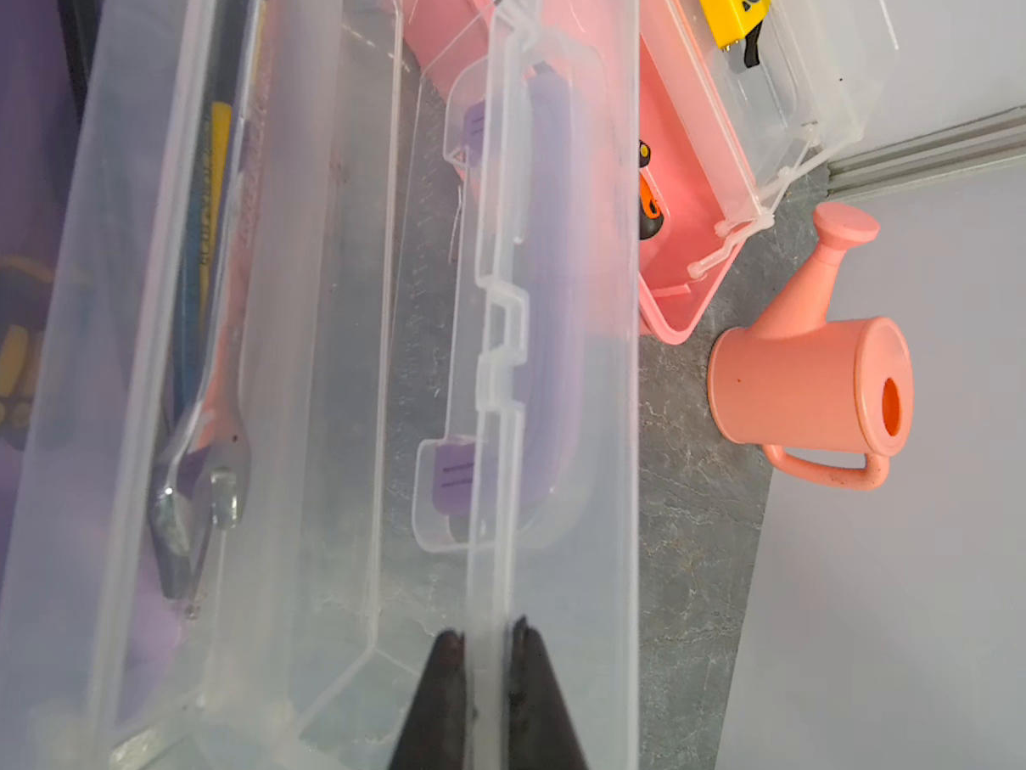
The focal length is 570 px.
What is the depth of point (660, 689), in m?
0.438
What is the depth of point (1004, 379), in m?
0.523
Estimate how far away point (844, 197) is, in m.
0.650
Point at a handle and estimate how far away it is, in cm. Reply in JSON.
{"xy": [866, 476], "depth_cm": 43.0}
